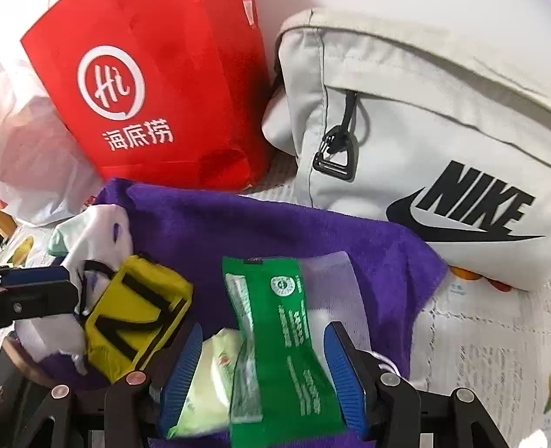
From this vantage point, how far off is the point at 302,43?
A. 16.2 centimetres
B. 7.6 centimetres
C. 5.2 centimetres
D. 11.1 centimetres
A.

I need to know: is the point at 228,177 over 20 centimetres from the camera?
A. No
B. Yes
B.

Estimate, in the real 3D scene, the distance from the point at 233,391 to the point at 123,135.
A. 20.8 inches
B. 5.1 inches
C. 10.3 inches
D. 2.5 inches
C.

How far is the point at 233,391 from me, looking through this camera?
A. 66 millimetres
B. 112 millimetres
B.

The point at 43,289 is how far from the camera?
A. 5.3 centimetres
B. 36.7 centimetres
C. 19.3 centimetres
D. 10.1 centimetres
D.

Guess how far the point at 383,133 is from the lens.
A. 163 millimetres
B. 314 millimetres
A.

